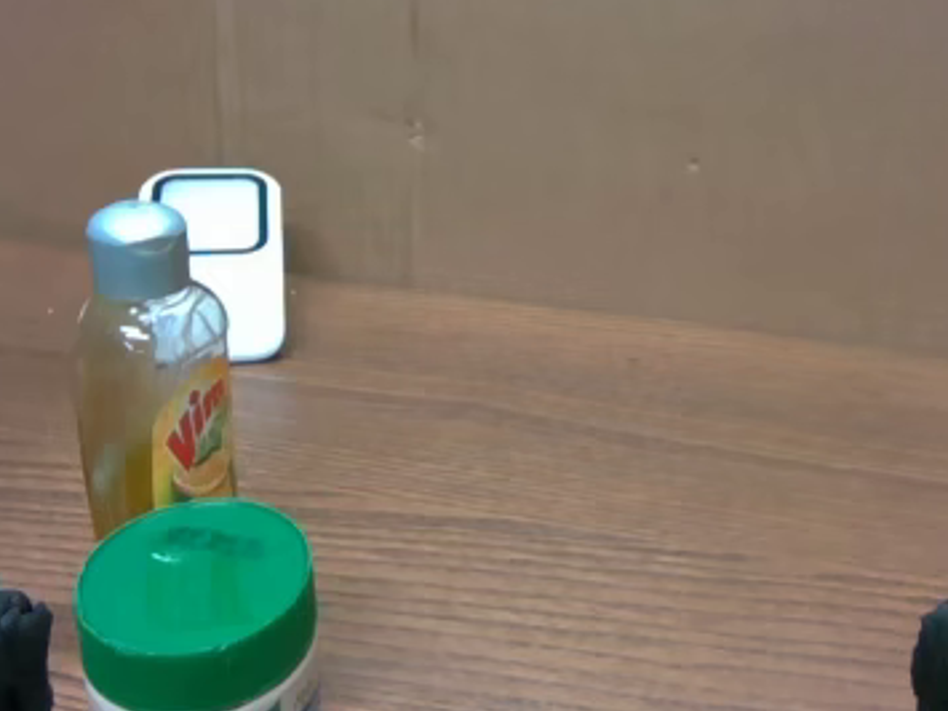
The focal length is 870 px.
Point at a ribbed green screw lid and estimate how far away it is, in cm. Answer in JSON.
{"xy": [198, 610], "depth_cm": 23.5}
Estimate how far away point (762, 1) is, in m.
0.528
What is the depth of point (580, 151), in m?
0.587
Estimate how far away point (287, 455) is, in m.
0.445
